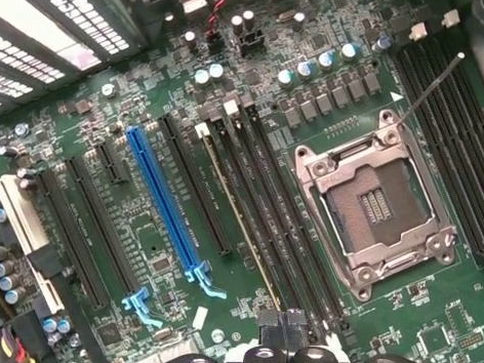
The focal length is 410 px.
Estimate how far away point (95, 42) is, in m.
0.212
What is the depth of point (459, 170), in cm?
24.3
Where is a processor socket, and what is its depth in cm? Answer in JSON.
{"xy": [369, 191], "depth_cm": 24.5}
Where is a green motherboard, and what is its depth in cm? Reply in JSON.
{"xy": [440, 312], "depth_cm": 25.0}
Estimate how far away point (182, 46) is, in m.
0.245
